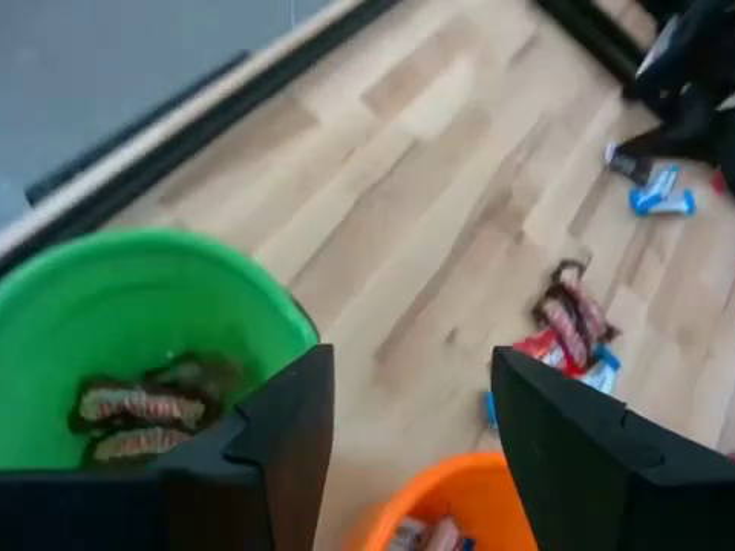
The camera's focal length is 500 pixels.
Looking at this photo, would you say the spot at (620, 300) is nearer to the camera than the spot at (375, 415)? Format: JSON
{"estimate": false}

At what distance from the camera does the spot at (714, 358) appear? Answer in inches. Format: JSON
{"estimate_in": 22.1}

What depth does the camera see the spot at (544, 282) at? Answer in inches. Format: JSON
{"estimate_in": 20.2}

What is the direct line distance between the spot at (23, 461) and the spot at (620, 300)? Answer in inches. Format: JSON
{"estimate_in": 21.5}

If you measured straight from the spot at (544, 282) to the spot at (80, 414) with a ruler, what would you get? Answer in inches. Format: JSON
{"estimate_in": 16.8}

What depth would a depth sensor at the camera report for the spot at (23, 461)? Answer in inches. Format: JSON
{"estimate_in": 9.8}

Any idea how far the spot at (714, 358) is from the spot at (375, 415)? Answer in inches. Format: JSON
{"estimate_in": 16.6}

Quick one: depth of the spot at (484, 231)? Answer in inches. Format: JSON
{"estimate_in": 20.1}

